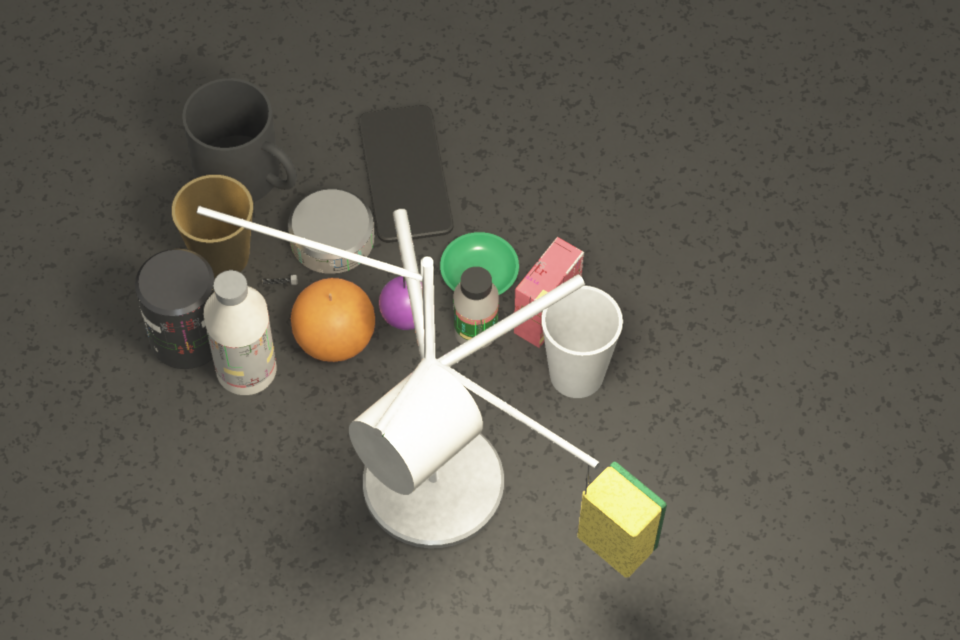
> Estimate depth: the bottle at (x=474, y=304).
Approximately 1.93 metres
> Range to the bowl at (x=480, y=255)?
Approximately 2.04 metres
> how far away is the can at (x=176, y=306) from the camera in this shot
Approximately 1.88 metres
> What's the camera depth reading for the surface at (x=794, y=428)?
Approximately 1.95 metres
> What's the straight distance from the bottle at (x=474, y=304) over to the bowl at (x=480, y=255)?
Approximately 0.12 metres
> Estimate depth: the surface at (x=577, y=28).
Approximately 2.19 metres
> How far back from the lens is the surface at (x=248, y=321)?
Approximately 1.86 metres
